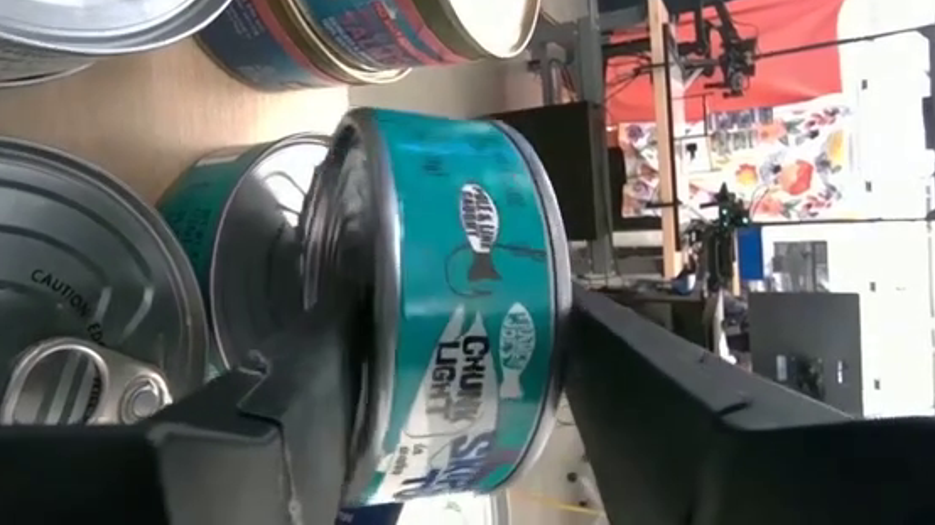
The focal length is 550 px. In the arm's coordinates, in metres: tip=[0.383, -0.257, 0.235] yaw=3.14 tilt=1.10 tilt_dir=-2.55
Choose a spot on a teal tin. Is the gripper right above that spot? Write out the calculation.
Teal tin: pixel (456, 306)
Spot straight below the gripper: (258, 309)
Gap right in the image ≈ -0.021 m (measured in the arm's xy plane; from this camera angle, the point appears right of the landing spot)
Gap up in the image ≈ 0.001 m
Image right, in the arm's axes = (cos(yaw), sin(yaw)) = (cos(3.14), sin(3.14)) = (-1.000, 0.002)
Image up, in the arm's axes = (-sin(yaw), cos(yaw)) = (-0.002, -1.000)
Move = gap right × image right + gap up × image up = -0.021 × (-1.000, 0.002) + 0.001 × (-0.002, -1.000) = (0.021, -0.001) m
New position = tip + move = (0.383, -0.257) + (0.021, -0.001) = (0.404, -0.258) m
Distance to move = √(0.021² + (-0.001)²) = 0.021 m
Lined up (within 0.02 m)? 0.021 ≥ 0.02, so no
